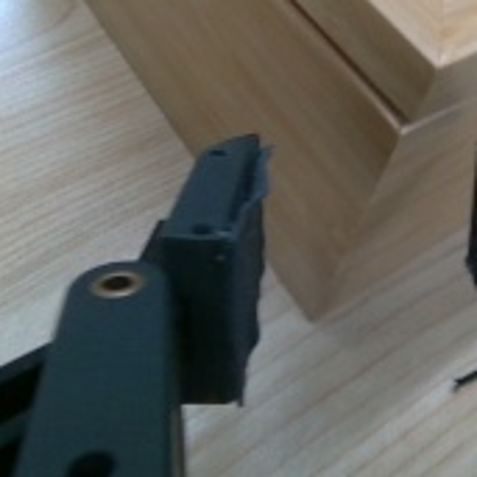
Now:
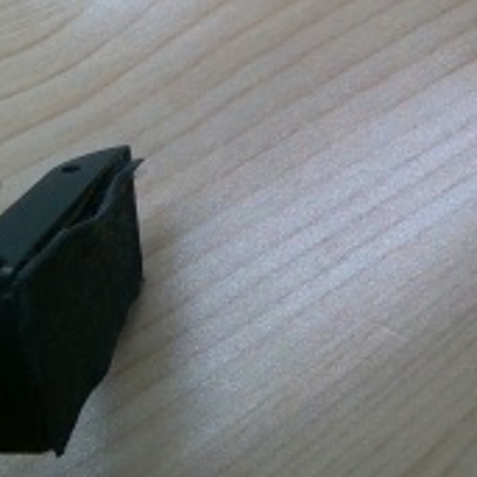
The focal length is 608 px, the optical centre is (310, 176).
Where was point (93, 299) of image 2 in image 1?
on the gripper
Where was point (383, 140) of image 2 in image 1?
out of view
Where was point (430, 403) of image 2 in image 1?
out of view
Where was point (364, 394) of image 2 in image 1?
out of view
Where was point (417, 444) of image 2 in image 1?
out of view
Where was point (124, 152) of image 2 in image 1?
on the gripper
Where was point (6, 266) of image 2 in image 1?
on the gripper
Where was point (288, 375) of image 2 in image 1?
out of view
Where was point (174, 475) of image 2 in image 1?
out of view
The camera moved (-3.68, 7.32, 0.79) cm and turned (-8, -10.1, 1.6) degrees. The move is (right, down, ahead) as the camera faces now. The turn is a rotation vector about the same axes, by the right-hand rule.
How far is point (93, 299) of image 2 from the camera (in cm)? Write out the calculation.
In image 1: it moves with the camera, so can't triangulate
Depth: about 7.5 cm
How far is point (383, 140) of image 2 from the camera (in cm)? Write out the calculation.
In image 1: out of view, so can't triangulate
Depth: about 12.0 cm
